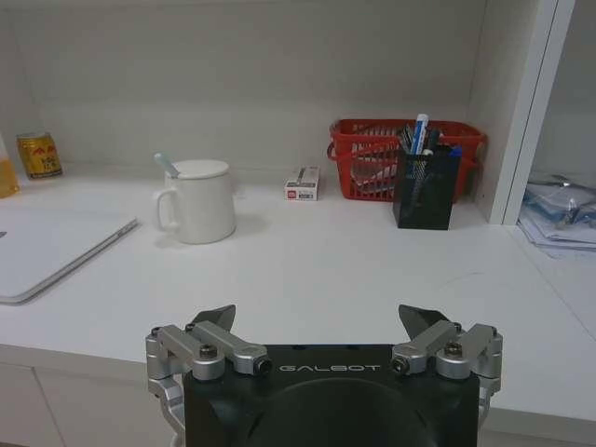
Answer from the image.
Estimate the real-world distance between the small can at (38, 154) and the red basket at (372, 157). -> About 66.8 cm
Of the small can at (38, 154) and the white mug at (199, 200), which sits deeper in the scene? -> The small can
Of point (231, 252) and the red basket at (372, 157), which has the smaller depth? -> Point (231, 252)
